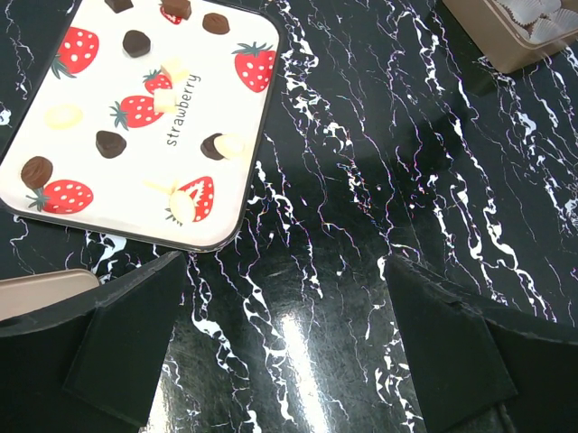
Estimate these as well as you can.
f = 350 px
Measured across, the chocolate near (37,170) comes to 3.3 cm.
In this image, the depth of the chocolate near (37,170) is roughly 37.6 cm.
